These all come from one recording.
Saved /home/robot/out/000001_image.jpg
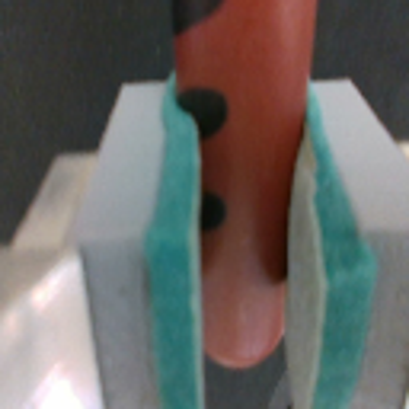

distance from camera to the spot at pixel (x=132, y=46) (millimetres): 146
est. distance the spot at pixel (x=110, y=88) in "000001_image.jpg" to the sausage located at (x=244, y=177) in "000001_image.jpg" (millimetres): 95
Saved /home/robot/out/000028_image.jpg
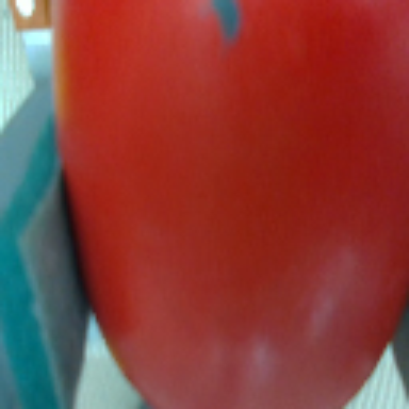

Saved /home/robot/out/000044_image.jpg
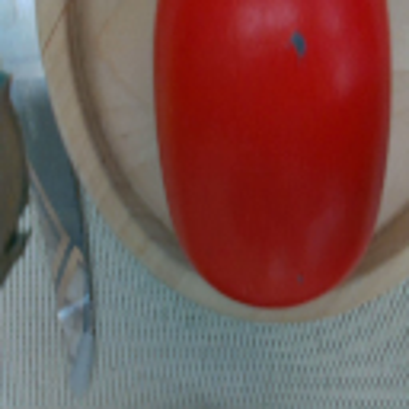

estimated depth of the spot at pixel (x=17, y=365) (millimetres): 177
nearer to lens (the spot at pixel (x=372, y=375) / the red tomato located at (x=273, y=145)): red tomato located at (x=273, y=145)
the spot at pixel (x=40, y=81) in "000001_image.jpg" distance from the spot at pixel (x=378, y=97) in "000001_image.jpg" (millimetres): 135
